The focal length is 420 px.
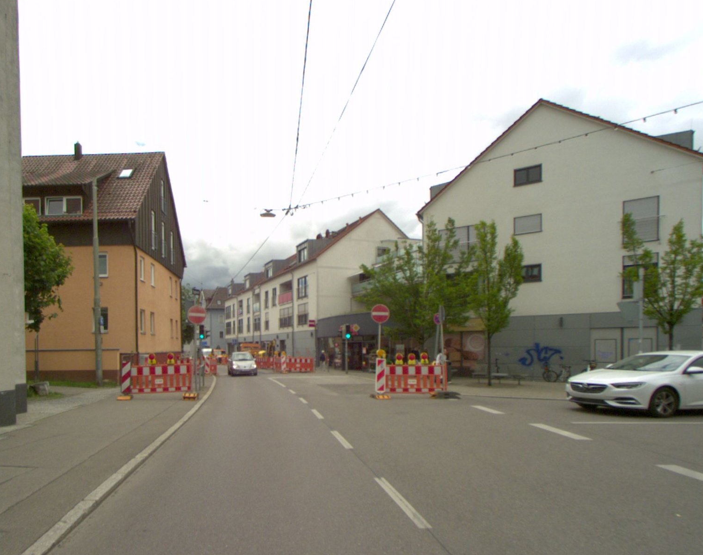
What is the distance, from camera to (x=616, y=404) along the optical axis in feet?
33.5

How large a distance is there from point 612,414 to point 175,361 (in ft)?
76.8

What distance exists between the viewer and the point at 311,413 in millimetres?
10692

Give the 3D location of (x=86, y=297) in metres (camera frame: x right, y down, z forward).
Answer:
(-12.96, 0.77, 18.71)

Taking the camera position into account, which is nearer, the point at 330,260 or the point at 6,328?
the point at 6,328

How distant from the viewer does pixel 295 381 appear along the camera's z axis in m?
21.2

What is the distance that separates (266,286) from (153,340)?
34.2 m

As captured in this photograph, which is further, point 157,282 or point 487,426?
point 157,282

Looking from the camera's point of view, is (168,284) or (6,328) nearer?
(6,328)

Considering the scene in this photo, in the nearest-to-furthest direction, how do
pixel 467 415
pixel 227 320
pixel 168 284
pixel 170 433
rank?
pixel 170 433 < pixel 467 415 < pixel 168 284 < pixel 227 320

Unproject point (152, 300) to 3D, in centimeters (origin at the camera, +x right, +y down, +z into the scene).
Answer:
(-1100, 107, 2187)

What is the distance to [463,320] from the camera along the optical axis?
2350 centimetres

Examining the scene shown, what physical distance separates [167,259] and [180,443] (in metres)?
20.5

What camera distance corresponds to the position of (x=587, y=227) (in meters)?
26.3

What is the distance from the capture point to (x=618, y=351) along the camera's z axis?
2492 centimetres

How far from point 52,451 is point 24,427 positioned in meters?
2.47

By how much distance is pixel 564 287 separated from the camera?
26.2 m

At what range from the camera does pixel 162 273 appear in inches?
947

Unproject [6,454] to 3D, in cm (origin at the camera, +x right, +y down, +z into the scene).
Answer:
(-533, 266, 528)

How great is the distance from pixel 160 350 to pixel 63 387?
24.6 ft

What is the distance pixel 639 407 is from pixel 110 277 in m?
20.1

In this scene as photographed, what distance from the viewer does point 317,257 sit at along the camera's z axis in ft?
138

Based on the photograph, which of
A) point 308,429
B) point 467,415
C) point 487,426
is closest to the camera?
point 308,429
